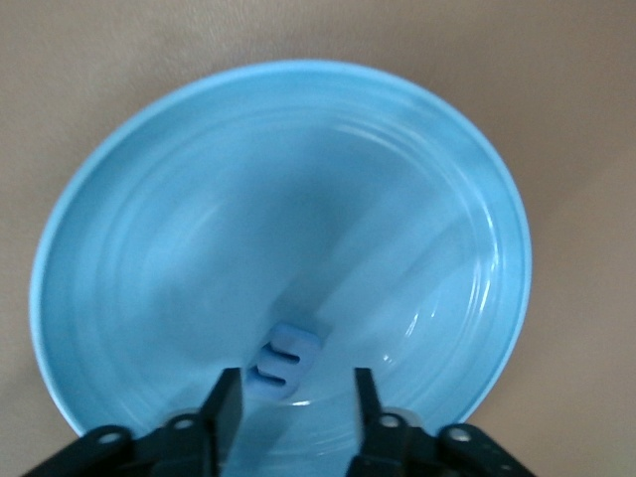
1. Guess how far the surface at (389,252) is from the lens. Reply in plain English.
Roughly 6.8 in.
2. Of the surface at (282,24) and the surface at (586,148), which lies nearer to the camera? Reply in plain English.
The surface at (282,24), by the look of it.
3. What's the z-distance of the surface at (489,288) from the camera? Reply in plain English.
The camera is 7.0 in from the surface at (489,288).
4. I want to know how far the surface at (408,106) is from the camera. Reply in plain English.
The camera is 5.4 in from the surface at (408,106).
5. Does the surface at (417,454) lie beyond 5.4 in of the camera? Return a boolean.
false
